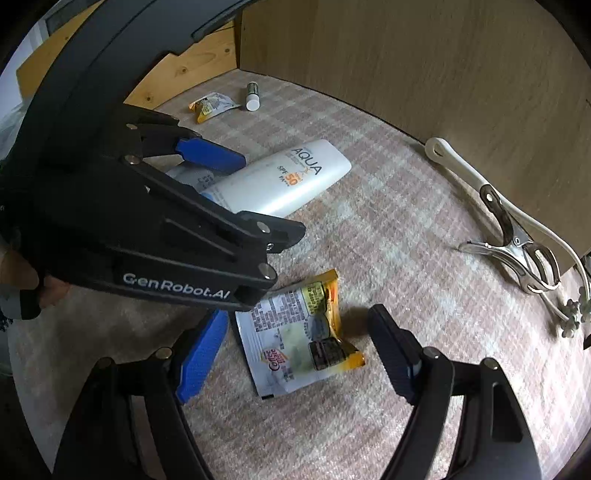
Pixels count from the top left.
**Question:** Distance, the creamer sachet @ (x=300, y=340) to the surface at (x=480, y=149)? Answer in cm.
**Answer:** 21.3 centimeters.

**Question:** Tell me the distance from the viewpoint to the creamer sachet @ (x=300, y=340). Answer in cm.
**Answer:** 11.1 centimeters.

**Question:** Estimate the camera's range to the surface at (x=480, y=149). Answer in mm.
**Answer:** 142 millimeters.

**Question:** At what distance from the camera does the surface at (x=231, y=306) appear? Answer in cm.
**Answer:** 7.4 centimeters.

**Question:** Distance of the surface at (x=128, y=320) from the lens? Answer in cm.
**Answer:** 12.1 centimeters.

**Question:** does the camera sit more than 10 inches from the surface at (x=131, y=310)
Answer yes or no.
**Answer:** No.

